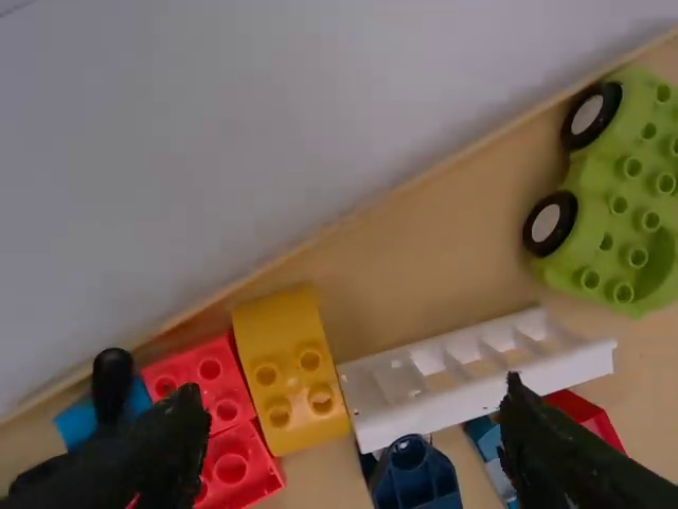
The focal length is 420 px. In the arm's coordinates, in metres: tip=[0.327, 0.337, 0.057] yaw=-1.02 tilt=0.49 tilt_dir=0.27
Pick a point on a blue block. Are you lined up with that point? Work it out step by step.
Blue block: pixel (413, 476)
Where the gripper would land: (326, 354)
Error right in the image ≈ 0.030 m
Error up in the image ≈ -0.043 m
Image right, in the arm's axes = (cos(yaw), sin(yaw)) = (cos(-1.02), sin(-1.02)) = (0.523, -0.852)
Image up, in the arm's axes = (-sin(yaw), cos(yaw)) = (0.852, 0.523)
Move = error right × image right + error up × image up = 0.030 × (0.523, -0.852) + (-0.043) × (0.852, 0.523) = (-0.021, -0.048) m
Target = tip + move = (0.327, 0.337) + (-0.021, -0.048) = (0.306, 0.289) m
Distance to move = √((-0.021)² + (-0.048)²) = 0.052 m
Lined up (within 0.02 m)? 0.052 ≥ 0.02, so no
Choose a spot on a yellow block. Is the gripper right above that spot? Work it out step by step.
Yellow block: pixel (283, 350)
Where the gripper would land: (326, 354)
Error right in the image ≈ -0.016 m
Error up in the image ≈ 0.001 m
Image right, in the arm's axes = (cos(yaw), sin(yaw)) = (cos(-1.02), sin(-1.02)) = (0.523, -0.852)
Image up, in the arm's axes = (-sin(yaw), cos(yaw)) = (0.852, 0.523)
Move = error right × image right + error up × image up = -0.016 × (0.523, -0.852) + 0.001 × (0.852, 0.523) = (-0.008, 0.014) m
Target = tip + move = (0.327, 0.337) + (-0.008, 0.014) = (0.319, 0.351) m
Distance to move = √((-0.008)² + 0.014²) = 0.016 m
Lined up (within 0.02 m)? 0.016 < 0.02, so yes
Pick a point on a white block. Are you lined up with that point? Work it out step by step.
White block: pixel (392, 395)
Where the gripper would land: (326, 354)
Error right in the image ≈ 0.022 m
Error up in the image ≈ -0.014 m
Image right, in the arm's axes = (cos(yaw), sin(yaw)) = (cos(-1.02), sin(-1.02)) = (0.523, -0.852)
Image up, in the arm's axes = (-sin(yaw), cos(yaw)) = (0.852, 0.523)
Move = error right × image right + error up × image up = 0.022 × (0.523, -0.852) + (-0.014) × (0.852, 0.523) = (0.000, -0.026) m
Target = tip + move = (0.327, 0.337) + (0.000, -0.026) = (0.327, 0.311) m
Distance to move = √(0.000² + (-0.026)²) = 0.026 m
Lined up (within 0.02 m)? 0.026 ≥ 0.02, so no
